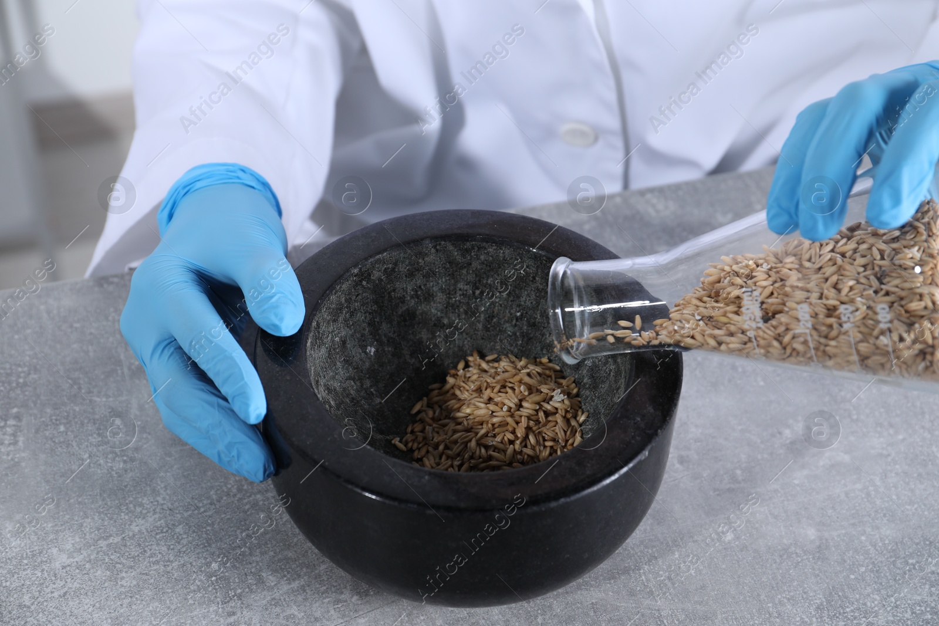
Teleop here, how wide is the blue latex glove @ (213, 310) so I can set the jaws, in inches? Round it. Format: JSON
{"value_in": 3}
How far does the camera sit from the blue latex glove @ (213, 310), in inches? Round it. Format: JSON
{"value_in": 19}
